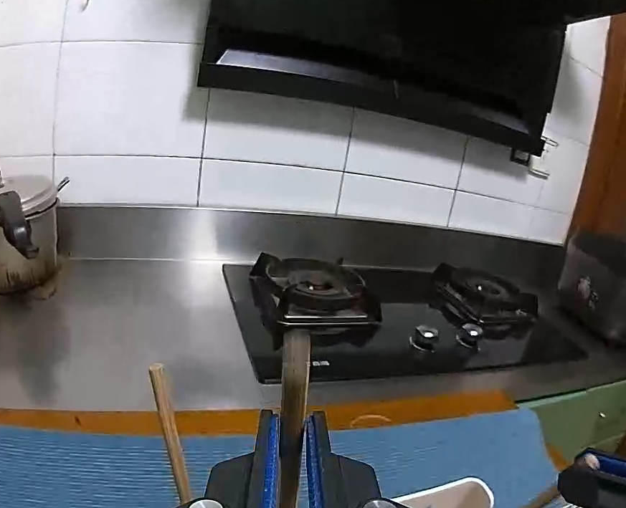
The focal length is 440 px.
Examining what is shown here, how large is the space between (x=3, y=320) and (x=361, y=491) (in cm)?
73.7

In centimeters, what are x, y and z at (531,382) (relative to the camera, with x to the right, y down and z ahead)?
(41.0, 22.7, 72.6)

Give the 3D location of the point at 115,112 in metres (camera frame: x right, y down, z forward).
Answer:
(-0.403, -0.308, 0.828)

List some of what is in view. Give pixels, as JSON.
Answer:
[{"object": "wooden chopstick", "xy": [295, 380]}]

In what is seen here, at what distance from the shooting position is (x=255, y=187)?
98.4cm

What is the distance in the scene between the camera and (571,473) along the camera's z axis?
0.140 meters

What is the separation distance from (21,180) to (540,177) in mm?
1342

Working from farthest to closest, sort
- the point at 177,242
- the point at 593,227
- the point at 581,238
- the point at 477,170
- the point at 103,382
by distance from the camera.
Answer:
the point at 593,227 > the point at 477,170 > the point at 581,238 > the point at 177,242 > the point at 103,382

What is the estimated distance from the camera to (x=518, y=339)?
0.863m

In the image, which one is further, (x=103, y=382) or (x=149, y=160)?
(x=149, y=160)

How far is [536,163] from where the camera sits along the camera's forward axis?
1188 mm

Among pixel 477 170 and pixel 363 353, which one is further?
pixel 477 170

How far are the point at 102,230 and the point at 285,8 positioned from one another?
1.959 ft

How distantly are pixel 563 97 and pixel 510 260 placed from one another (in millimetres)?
543

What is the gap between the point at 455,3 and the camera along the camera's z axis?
0.861 metres

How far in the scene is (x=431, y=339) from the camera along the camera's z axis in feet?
2.454

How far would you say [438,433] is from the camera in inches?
18.70

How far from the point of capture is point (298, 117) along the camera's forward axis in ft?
3.126
